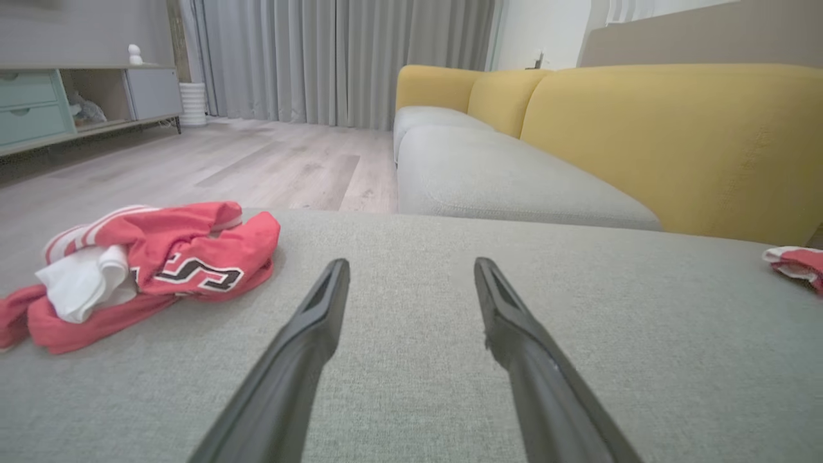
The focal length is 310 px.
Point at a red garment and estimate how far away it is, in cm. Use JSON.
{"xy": [189, 264], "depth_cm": 22.6}
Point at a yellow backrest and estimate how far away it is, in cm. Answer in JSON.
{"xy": [696, 134], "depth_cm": 67.5}
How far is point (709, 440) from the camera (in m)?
0.18
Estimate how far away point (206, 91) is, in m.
3.32
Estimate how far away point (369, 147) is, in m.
2.68
